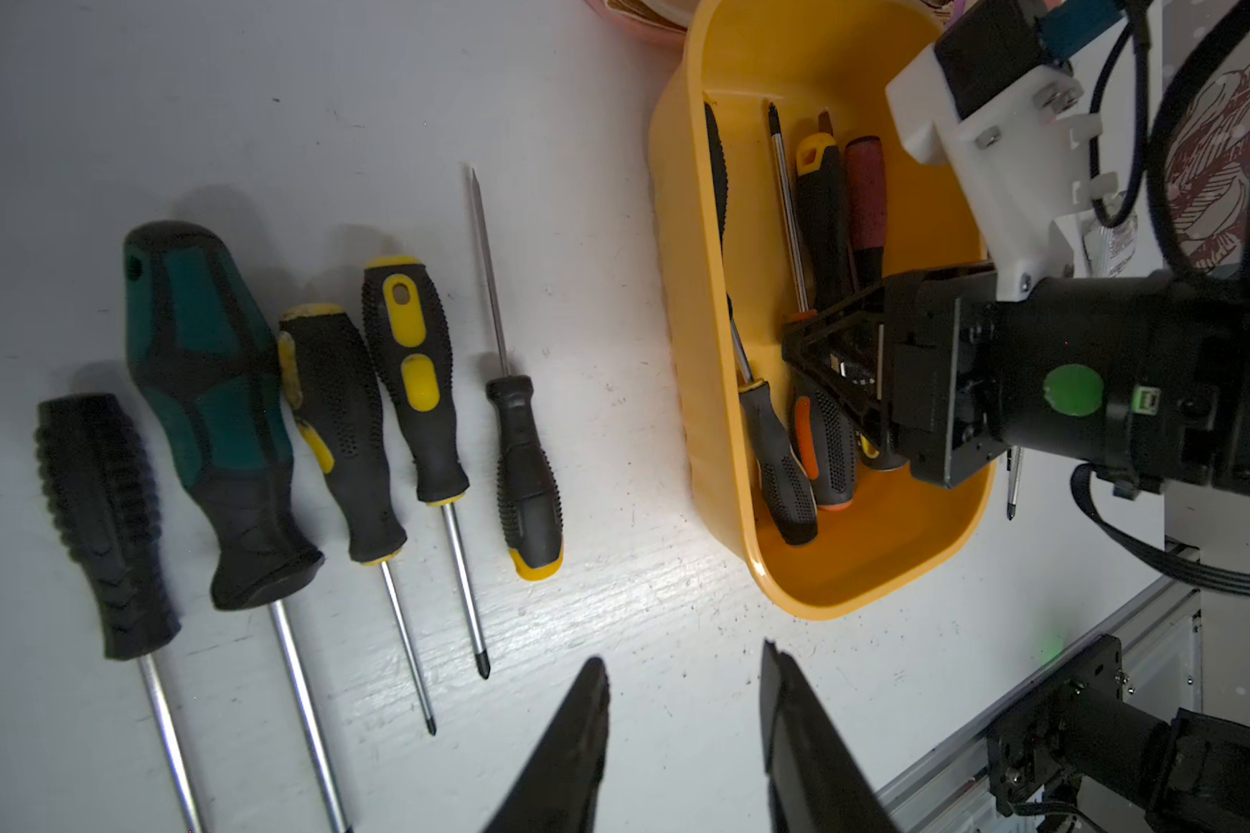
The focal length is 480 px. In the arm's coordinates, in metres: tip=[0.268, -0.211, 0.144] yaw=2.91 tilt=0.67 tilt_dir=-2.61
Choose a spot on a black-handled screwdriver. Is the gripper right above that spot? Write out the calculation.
Black-handled screwdriver: at (122, 531)
Where the gripper would land: (550, 534)
Offset right in the picture ~ -0.120 m
Offset up in the picture ~ 0.015 m
Picture right, in the arm's axes = (cos(yaw), sin(yaw)) = (cos(2.91), sin(2.91)) = (-0.973, 0.230)
Picture up, in the arm's axes = (-sin(yaw), cos(yaw)) = (-0.230, -0.973)
Move = offset right * picture right + offset up * picture up = -0.120 * (-0.973, 0.230) + 0.015 * (-0.230, -0.973) = (0.113, -0.042) m
Goal = tip + move = (0.268, -0.211) + (0.113, -0.042) = (0.381, -0.253) m
Length of the move = sqrt(0.113**2 + (-0.042)**2) = 0.121 m
Lined up (within 0.02 m)? 0.121 >= 0.02, so no
